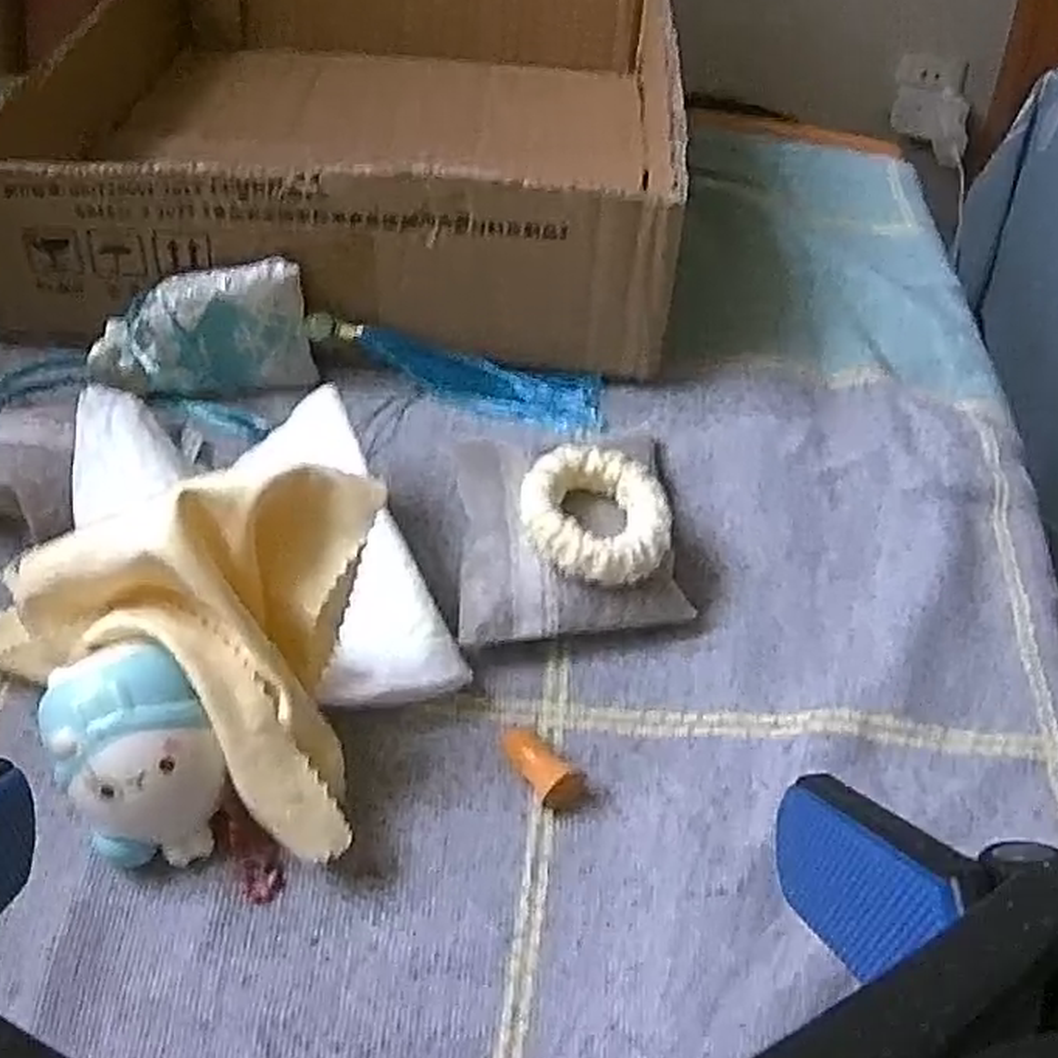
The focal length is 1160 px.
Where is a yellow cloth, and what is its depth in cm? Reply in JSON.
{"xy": [202, 596], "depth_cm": 25.6}
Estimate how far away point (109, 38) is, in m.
0.49
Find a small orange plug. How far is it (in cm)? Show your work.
Location: (546, 770)
Opposite edges: (501, 737), (582, 806)
Size in pixels = sqrt((582 - 501)^2 + (806 - 737)^2) = 106 px
Physical size ≈ 2.7 cm
Depth = focal length * physical size / size in pixels = 1160 * 2.7 / 106 = 29.5 cm
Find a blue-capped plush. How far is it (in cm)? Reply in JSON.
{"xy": [132, 759], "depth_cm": 25.3}
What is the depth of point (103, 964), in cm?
25.5
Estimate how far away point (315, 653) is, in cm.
27.6
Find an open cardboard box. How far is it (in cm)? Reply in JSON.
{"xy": [342, 193], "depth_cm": 35.7}
